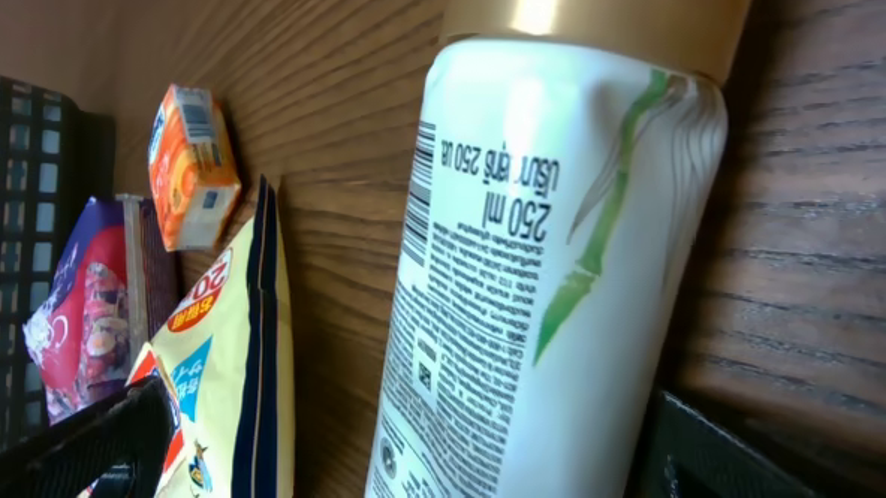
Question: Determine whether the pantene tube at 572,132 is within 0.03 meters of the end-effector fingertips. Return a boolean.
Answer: False

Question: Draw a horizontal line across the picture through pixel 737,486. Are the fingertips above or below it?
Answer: Above

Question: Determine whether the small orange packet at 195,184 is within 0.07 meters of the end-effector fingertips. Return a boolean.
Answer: False

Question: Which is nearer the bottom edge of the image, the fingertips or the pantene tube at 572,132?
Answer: The fingertips

